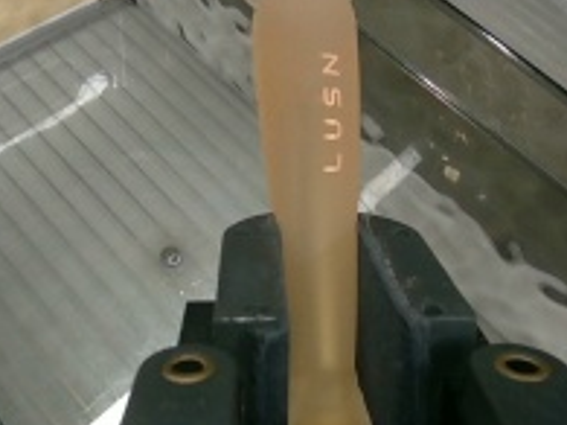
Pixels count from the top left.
Q1. Find the distance between the pale tan utensil handle at (309, 94) and the camera. Reply in plain English.
A1. The pale tan utensil handle at (309, 94) sits about 9.2 centimetres away.

Q2. What's the z-distance of point (161, 388) from the camera? Reply in plain English.
A2. The camera is 6.5 centimetres from point (161, 388).

Q3. I need the actual distance from point (548, 211) to the pale tan utensil handle at (309, 94), not the on-screen one. Reply in plain English.
A3. About 12.3 centimetres.

Q4. how far away is point (251, 149) from the camera in this shot
Reply in plain English.
A4. Looks like 26.6 centimetres.

Q5. is point (146, 155) further away than 12 centimetres from cam
Write 1 for yes and 0 for no.
A5. 1

Q6. Point (68, 365) is it farther from camera than point (71, 106)? Write 1 for yes and 0 for no.
A6. 0

